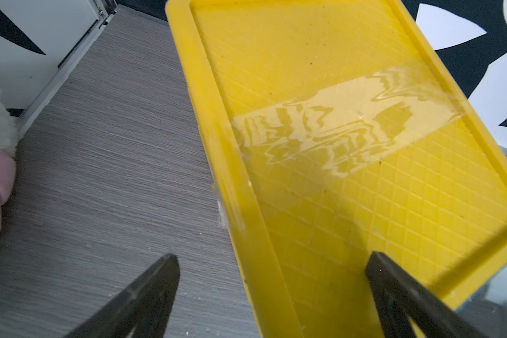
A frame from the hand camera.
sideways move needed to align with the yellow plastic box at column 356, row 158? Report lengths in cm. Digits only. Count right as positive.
5.0

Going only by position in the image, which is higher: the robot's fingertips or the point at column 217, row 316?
the robot's fingertips

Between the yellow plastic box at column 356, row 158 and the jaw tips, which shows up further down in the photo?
the jaw tips

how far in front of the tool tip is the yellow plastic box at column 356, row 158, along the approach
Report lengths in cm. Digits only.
3.8

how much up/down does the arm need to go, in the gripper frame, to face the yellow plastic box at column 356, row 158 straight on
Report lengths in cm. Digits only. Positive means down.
-3.4

